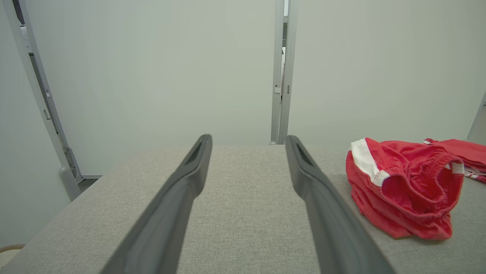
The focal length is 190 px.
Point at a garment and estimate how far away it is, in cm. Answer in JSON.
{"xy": [405, 177], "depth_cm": 23.9}
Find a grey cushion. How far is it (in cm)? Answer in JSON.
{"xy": [248, 236], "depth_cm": 26.6}
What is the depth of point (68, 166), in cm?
71.9
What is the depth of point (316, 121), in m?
0.853
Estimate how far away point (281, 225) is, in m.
0.281
